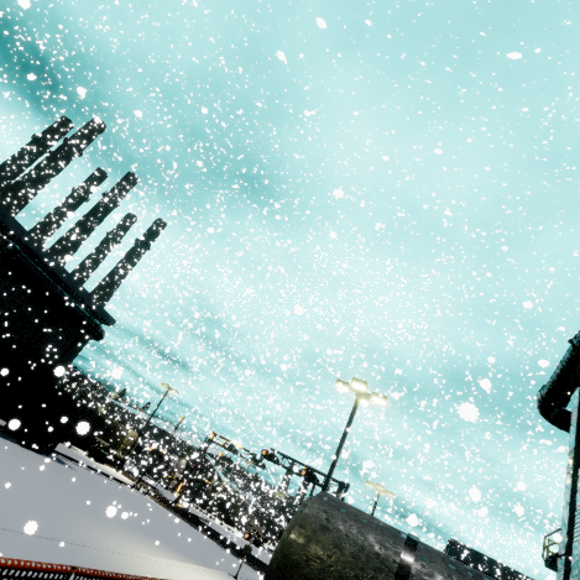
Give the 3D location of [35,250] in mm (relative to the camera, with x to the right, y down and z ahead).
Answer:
(-18238, -2861, 26617)

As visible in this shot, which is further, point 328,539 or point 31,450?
point 31,450

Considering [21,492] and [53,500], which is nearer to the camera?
[21,492]

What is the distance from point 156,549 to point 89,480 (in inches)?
427

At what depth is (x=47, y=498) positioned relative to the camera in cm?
1516

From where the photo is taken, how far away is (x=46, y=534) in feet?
33.4

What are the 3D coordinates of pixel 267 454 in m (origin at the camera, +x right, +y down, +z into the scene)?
(-2.46, 15.97, 39.41)

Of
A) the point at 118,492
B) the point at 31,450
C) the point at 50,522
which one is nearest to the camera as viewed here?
the point at 50,522

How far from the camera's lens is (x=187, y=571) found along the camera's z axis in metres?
16.3

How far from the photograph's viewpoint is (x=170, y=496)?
52391mm

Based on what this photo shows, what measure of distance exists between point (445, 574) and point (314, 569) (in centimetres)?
136

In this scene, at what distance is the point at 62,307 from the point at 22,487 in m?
17.7

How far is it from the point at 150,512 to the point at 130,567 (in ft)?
63.0

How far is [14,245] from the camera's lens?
24.7 metres

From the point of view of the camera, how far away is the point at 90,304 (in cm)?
3192

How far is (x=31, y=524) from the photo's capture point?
3.68 m

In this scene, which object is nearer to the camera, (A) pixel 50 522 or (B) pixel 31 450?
(A) pixel 50 522

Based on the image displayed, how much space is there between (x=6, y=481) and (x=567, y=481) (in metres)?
23.1

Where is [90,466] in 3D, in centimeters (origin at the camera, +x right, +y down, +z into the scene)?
(-1627, 1421, 3140)

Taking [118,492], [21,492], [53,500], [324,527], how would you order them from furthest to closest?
[118,492] → [53,500] → [21,492] → [324,527]

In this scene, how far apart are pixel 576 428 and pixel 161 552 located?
19.9m

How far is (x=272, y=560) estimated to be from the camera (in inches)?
178

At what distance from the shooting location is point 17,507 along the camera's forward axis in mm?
12029
